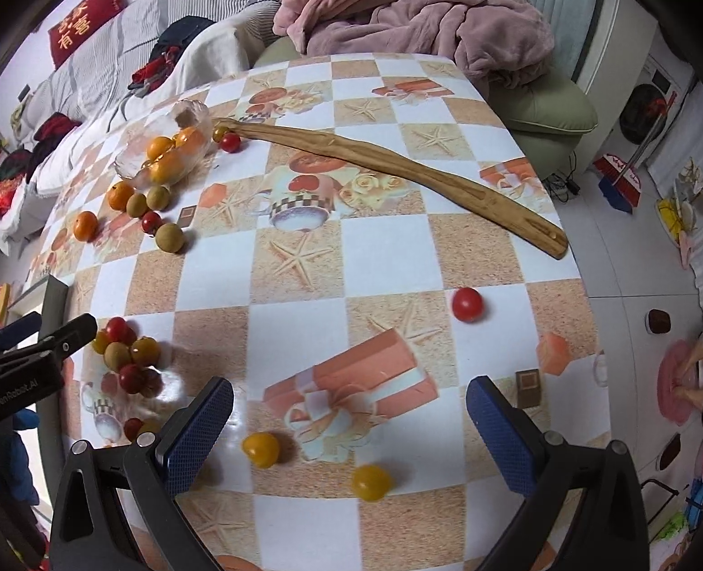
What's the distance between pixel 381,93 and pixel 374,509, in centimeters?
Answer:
The 3D distance between pixel 381,93 and pixel 374,509 comes to 40.1 cm.
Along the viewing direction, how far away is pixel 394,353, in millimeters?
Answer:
The estimated depth of pixel 394,353 from the camera is 163 mm.
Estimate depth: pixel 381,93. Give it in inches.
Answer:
Pixel 381,93 is at a depth of 11.1 in.
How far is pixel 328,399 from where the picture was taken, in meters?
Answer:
Pixel 328,399 has a depth from the camera of 0.154 m.
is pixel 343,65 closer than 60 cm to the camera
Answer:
Yes
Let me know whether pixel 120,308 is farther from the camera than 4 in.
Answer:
Yes
